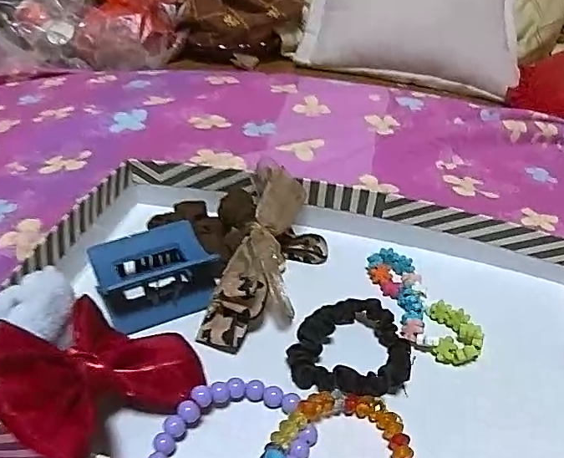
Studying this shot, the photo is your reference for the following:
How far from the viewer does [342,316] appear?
10.73 inches

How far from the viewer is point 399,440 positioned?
8.14 inches

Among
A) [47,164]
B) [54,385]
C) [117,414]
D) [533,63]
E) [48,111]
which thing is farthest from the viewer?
[533,63]

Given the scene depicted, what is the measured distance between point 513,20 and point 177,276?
0.96 metres

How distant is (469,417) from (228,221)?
17.7 cm

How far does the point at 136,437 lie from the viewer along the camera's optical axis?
20.5 cm

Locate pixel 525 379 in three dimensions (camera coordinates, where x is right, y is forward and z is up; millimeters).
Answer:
(134, 250, -76)

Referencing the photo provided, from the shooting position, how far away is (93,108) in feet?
1.89

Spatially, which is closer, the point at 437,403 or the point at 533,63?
the point at 437,403

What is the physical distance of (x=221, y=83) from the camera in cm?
65.4

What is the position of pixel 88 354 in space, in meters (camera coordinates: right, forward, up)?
(-0.082, 0.203, -0.050)

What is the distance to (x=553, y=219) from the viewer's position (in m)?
0.42

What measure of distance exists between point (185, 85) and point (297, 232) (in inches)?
14.87

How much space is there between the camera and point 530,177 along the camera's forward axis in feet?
1.60

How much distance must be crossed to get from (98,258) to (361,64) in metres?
0.71

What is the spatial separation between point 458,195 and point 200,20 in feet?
2.01

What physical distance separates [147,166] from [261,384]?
0.637 ft

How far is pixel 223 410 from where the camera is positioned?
0.22 meters

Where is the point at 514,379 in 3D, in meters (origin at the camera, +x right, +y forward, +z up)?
(0.126, 0.249, -0.076)

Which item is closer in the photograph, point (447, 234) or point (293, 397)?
point (293, 397)

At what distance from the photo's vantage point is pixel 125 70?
72.2cm

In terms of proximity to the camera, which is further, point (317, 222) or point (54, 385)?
point (317, 222)

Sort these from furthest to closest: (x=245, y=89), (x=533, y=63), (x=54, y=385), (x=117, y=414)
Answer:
(x=533, y=63) → (x=245, y=89) → (x=117, y=414) → (x=54, y=385)
